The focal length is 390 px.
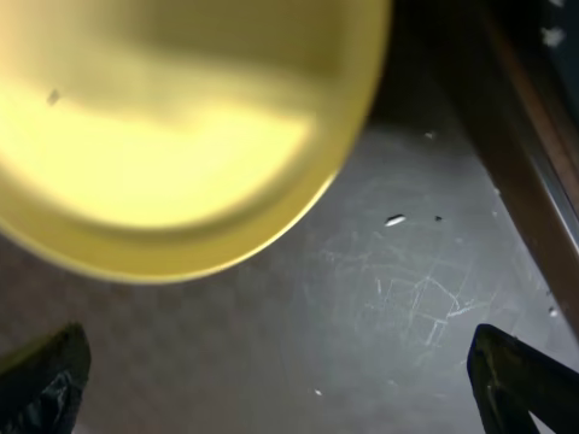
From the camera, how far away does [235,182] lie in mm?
154

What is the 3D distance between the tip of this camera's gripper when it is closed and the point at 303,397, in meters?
0.110

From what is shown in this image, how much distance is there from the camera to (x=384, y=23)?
126mm

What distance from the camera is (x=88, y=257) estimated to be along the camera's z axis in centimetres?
16.7

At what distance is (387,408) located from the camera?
0.183 m

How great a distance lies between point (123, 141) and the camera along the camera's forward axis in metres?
0.156

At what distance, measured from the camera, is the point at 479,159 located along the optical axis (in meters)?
0.135

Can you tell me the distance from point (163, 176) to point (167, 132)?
0.061 ft

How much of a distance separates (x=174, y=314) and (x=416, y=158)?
13.0 centimetres

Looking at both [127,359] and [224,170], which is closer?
[224,170]

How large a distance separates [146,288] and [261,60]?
0.117 meters

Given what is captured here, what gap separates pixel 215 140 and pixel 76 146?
62mm

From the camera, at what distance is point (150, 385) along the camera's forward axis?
208mm

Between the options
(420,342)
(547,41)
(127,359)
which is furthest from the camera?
(127,359)

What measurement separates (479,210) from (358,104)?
0.058 meters

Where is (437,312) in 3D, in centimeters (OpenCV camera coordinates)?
(5.9, 3.9, 16.0)

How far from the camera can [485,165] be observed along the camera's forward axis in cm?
13.6

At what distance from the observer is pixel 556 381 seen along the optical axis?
0.233 feet

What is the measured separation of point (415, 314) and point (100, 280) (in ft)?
0.481

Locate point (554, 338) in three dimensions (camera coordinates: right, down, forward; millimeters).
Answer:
(102, 47, 154)

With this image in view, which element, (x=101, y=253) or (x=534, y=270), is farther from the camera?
(x=101, y=253)

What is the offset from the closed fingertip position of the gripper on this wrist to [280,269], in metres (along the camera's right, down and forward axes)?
(0.000, -0.012, 0.072)

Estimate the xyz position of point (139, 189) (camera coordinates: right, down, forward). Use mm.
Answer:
(-64, -11, 163)

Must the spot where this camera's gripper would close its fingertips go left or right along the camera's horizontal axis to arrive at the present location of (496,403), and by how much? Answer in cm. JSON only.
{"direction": "right", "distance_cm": 4.8}

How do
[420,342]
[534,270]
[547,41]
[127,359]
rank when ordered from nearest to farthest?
1. [547,41]
2. [534,270]
3. [420,342]
4. [127,359]

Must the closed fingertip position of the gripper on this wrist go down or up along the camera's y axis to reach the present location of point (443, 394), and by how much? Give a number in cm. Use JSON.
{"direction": "down", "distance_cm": 4.4}

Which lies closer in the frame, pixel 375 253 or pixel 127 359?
pixel 375 253
